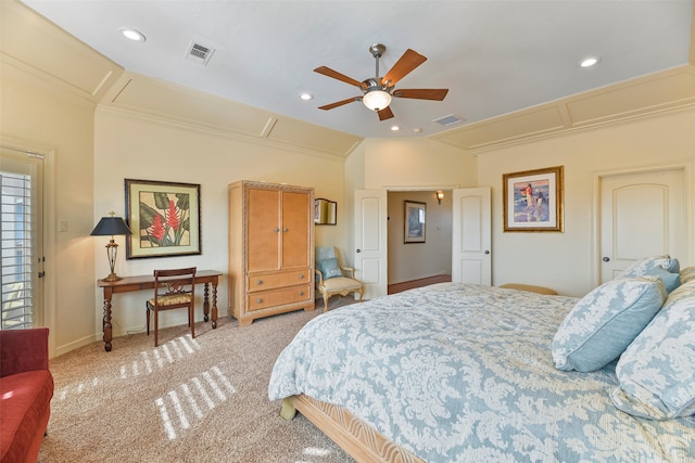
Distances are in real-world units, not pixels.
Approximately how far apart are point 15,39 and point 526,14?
3.89 m

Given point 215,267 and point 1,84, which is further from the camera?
point 215,267

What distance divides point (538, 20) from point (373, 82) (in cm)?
127

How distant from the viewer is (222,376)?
2430 millimetres

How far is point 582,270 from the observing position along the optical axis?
390 centimetres

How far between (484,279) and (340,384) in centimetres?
386

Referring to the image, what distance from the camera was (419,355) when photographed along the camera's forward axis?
4.29ft

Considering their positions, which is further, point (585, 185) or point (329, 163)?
point (329, 163)

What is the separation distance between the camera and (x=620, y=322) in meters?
1.09

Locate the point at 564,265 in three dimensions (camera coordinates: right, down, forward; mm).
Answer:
(3069, 477, 4051)

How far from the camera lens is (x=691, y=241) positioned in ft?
10.3

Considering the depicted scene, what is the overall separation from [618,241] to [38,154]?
21.2 feet

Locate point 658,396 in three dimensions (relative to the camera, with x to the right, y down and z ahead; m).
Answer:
(0.98, 0.52, 0.90)

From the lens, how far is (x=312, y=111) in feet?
12.5

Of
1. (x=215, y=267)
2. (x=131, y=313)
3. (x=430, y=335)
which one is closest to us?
(x=430, y=335)

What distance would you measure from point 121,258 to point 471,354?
148 inches

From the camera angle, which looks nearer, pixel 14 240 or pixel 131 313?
pixel 14 240

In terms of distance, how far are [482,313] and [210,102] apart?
3.70 metres

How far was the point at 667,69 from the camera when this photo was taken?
107 inches

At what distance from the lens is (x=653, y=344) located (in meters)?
0.96

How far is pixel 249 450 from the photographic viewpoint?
1.63 metres

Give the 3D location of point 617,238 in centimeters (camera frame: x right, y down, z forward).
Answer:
(349, 8, 370)

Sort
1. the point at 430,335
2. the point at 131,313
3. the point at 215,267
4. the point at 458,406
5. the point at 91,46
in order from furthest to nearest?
the point at 215,267, the point at 131,313, the point at 91,46, the point at 430,335, the point at 458,406
